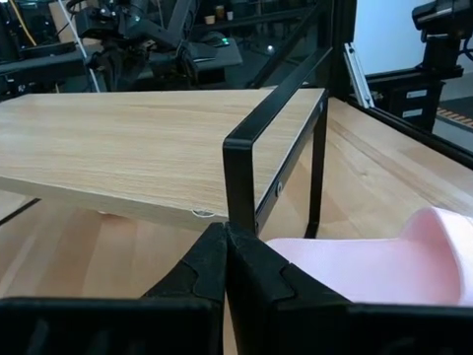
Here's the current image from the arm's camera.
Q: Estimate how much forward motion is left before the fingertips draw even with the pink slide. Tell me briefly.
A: Still 10.0 centimeters.
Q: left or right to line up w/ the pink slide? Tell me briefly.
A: Right, as far as I can tell.
